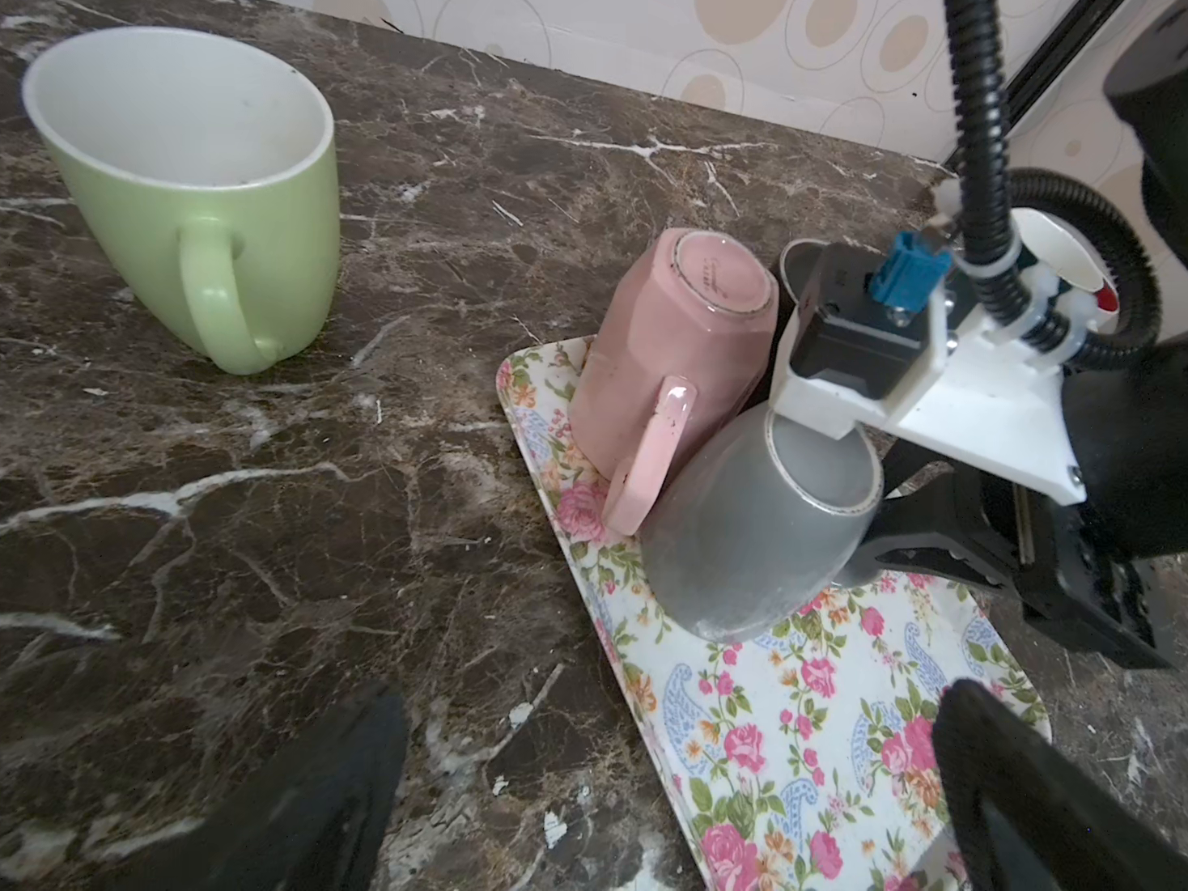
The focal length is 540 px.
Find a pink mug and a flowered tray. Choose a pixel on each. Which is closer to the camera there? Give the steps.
Pink mug: pixel (682, 346), depth ≈ 22.0 cm
Flowered tray: pixel (784, 723), depth ≈ 25.2 cm
Depths: 22.0 < 25.2
Closer to the camera: pink mug
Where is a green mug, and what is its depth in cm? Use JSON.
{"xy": [185, 130], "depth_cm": 21.8}
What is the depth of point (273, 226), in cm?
19.3
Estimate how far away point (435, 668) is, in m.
0.216
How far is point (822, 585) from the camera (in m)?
0.211
